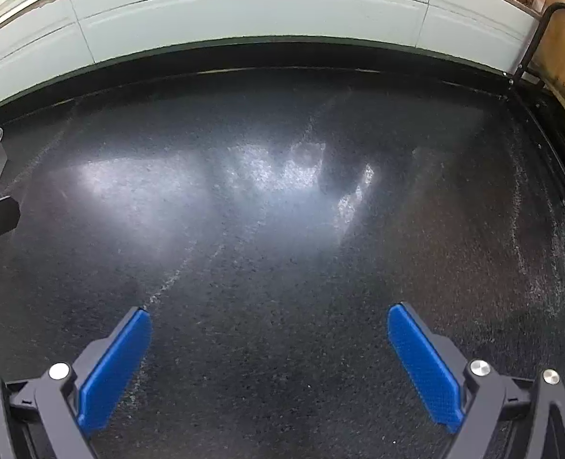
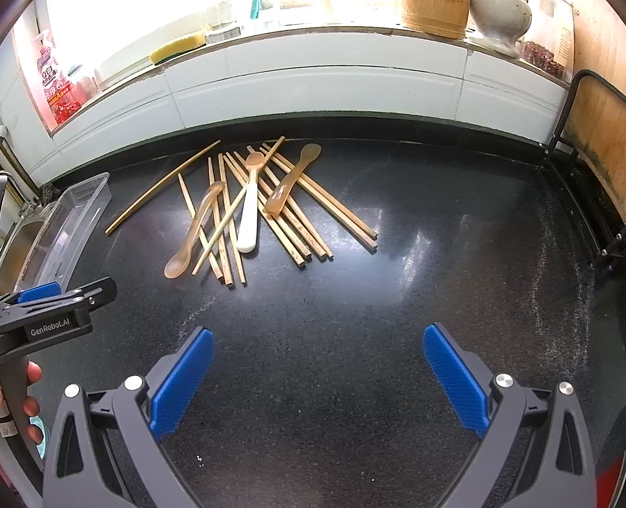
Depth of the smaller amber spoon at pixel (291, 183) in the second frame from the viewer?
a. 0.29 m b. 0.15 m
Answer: a
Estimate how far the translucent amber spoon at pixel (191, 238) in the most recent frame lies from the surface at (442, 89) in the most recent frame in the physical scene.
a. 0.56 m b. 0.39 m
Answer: b
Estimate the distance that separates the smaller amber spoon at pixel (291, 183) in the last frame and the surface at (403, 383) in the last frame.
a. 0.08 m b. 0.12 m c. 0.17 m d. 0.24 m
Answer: d
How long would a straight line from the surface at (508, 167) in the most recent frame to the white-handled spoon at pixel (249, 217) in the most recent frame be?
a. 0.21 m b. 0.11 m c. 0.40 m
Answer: c
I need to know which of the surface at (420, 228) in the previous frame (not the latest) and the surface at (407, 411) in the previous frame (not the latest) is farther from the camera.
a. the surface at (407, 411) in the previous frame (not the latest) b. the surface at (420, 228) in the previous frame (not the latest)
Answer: b
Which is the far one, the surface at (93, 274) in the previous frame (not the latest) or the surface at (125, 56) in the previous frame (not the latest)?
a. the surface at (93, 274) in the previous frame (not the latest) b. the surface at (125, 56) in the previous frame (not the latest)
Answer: b
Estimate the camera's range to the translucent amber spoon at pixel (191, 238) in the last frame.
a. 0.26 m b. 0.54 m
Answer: a
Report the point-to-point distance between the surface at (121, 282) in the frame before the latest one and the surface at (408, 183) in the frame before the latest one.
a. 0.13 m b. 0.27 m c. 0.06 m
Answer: b
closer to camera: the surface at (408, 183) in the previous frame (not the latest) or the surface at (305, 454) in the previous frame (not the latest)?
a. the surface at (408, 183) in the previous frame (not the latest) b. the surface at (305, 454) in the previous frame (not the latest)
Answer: b
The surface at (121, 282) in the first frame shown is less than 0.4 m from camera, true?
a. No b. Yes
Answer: b
